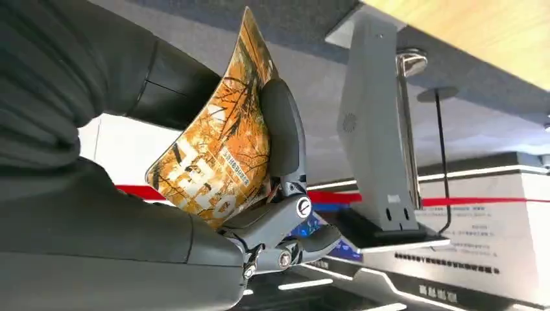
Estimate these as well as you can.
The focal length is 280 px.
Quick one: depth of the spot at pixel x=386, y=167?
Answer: 1173 millimetres.
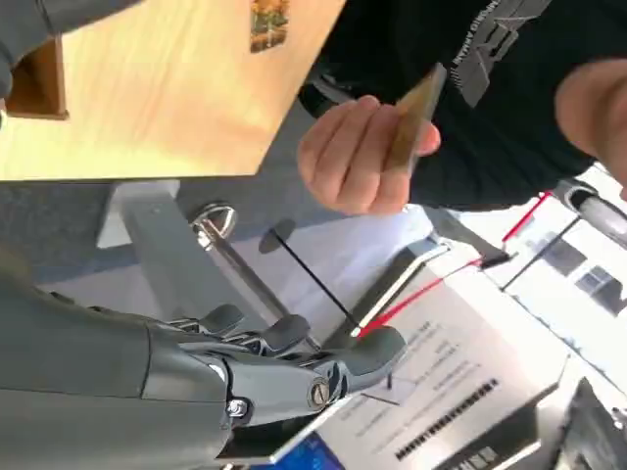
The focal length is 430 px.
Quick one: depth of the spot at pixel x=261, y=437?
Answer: 1147 millimetres.
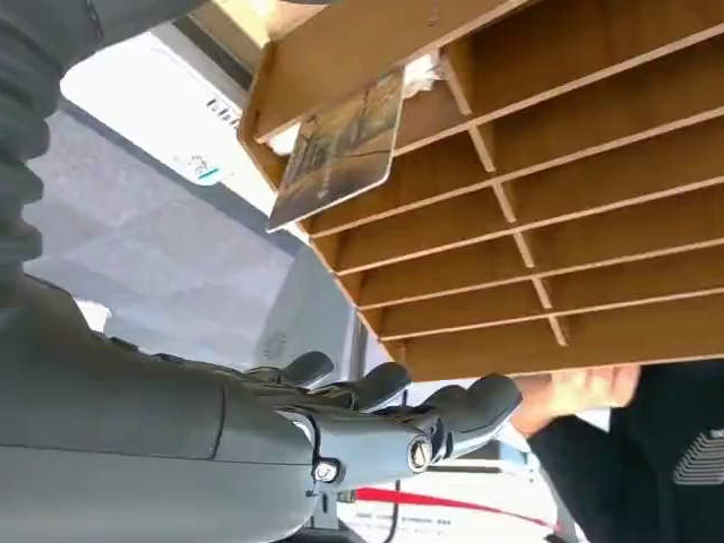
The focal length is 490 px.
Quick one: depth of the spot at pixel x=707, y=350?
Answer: 218 millimetres.
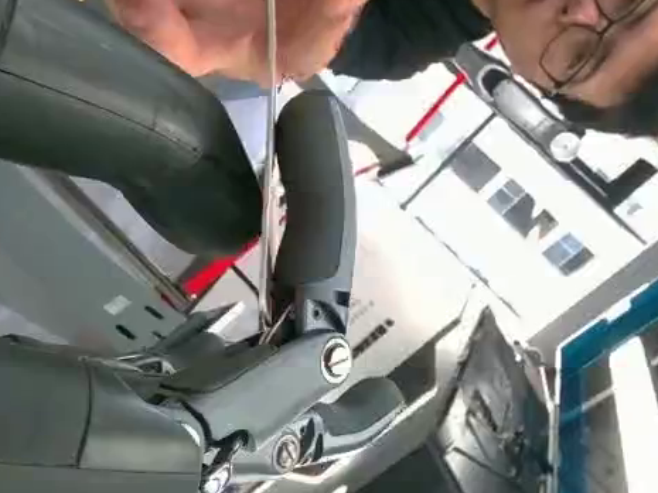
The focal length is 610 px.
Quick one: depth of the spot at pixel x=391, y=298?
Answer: 5461 millimetres.
